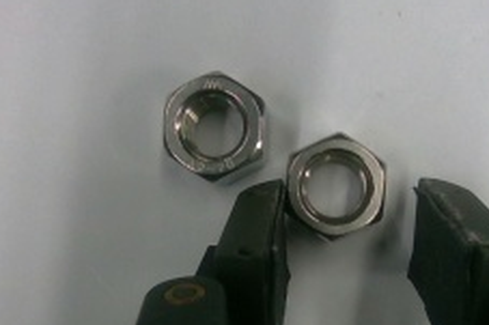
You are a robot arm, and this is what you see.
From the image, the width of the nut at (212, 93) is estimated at 2 centimetres.
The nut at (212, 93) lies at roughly 10 centimetres from the camera.
